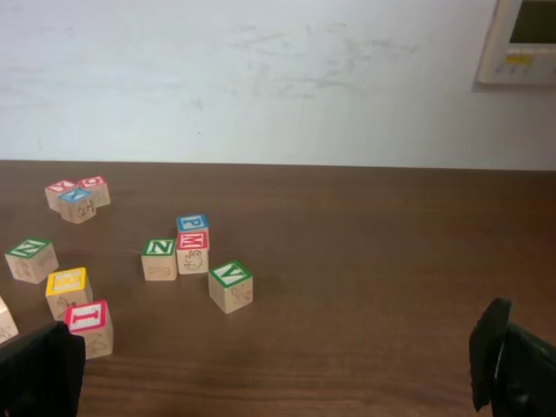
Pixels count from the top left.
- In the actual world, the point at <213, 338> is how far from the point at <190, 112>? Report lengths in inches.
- Approximately 15.2 in.
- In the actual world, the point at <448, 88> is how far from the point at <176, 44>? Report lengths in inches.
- Approximately 16.4 in.
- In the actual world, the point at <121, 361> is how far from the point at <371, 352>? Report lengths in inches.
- Approximately 7.8 in.
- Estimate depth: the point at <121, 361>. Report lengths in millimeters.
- Approximately 282 mm.
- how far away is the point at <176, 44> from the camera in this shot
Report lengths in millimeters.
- Approximately 531 mm.
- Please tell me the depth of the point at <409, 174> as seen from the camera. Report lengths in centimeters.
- Approximately 62.8 cm.
